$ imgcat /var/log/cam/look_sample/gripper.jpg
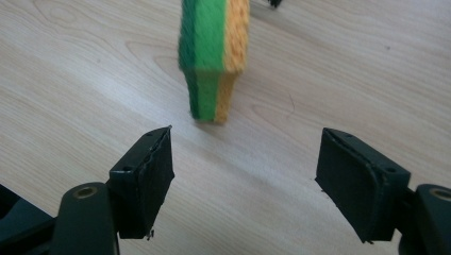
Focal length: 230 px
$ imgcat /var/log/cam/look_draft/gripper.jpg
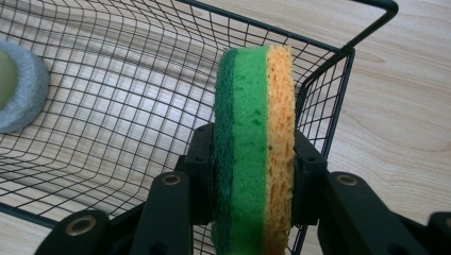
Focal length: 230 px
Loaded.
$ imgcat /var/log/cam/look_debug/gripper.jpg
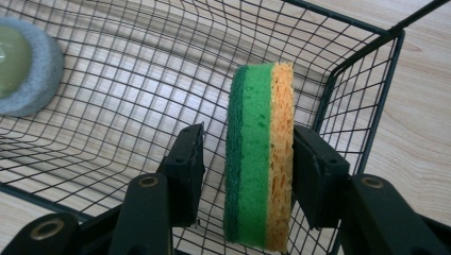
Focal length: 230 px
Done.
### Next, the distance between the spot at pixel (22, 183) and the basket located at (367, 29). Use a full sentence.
The spot at pixel (22, 183) and the basket located at (367, 29) sit about 275 millimetres from each other.

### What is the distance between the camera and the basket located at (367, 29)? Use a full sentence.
The basket located at (367, 29) lies at roughly 121 millimetres from the camera.

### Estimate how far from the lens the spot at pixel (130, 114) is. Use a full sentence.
Looking through the camera, the spot at pixel (130, 114) is about 198 millimetres away.

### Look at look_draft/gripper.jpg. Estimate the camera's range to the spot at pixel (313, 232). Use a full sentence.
The image puts the spot at pixel (313, 232) at a depth of 193 millimetres.

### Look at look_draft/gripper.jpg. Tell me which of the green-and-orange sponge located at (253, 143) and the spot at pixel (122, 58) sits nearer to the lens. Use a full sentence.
Of the spot at pixel (122, 58) and the green-and-orange sponge located at (253, 143), the one nearer the lens is the green-and-orange sponge located at (253, 143).

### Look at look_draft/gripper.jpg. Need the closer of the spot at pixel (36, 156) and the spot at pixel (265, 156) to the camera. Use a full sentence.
Of the spot at pixel (36, 156) and the spot at pixel (265, 156), the one in front from the camera's view is the spot at pixel (265, 156).

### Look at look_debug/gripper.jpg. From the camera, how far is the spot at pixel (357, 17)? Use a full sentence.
Relative to the camera, the spot at pixel (357, 17) sits at a depth of 200 millimetres.

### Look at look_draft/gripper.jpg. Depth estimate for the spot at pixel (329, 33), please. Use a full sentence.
The spot at pixel (329, 33) appears at a camera distance of 215 millimetres.

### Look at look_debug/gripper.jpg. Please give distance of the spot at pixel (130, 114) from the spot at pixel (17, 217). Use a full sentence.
The spot at pixel (17, 217) lies at a distance from the spot at pixel (130, 114) of about 126 millimetres.

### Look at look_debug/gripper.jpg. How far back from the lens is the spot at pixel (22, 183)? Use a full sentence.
The scene depth at the spot at pixel (22, 183) is 194 millimetres.

